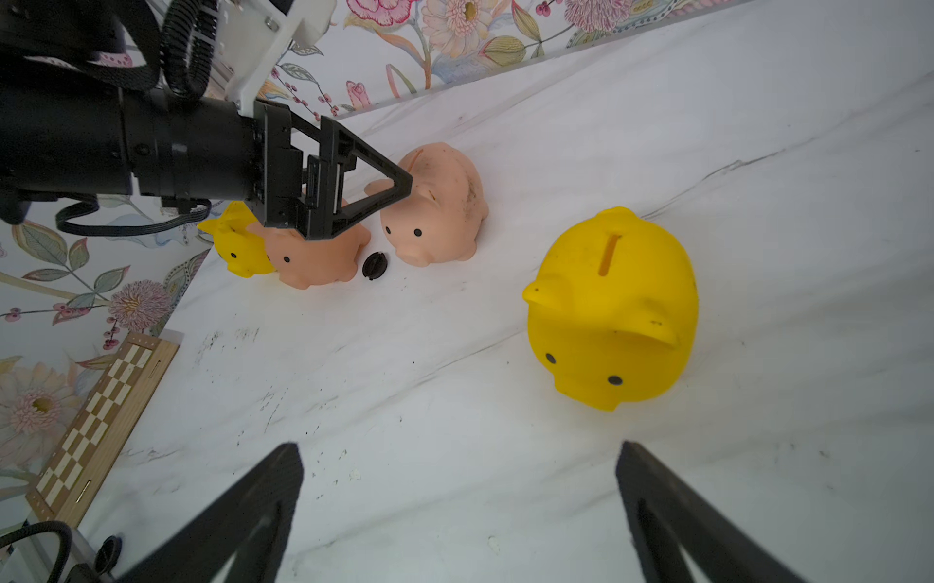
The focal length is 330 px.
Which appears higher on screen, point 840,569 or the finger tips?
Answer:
The finger tips.
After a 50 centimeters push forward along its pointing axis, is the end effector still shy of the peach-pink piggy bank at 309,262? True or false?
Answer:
False.
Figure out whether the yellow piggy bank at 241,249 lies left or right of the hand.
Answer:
Left.
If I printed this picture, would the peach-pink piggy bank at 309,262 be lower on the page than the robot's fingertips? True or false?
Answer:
False.
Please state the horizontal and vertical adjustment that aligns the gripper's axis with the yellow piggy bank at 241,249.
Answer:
28.3 centimeters to the left; 7.0 centimeters down.
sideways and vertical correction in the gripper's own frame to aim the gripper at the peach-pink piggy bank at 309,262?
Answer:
16.4 centimeters to the left; 5.7 centimeters down.
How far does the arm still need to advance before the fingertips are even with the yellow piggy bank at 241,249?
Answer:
33.2 centimeters.
